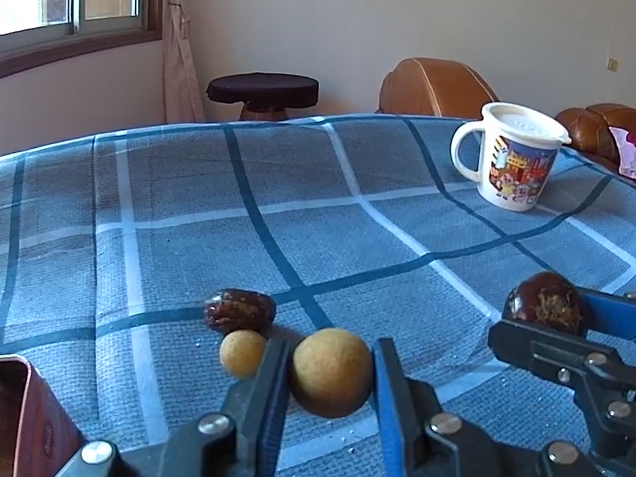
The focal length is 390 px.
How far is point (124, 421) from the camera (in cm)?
15.2
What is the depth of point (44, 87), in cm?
108.0
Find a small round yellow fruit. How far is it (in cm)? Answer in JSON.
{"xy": [332, 372], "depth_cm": 10.4}
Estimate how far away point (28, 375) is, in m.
0.11
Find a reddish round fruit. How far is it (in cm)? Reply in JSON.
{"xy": [545, 300], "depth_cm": 14.0}
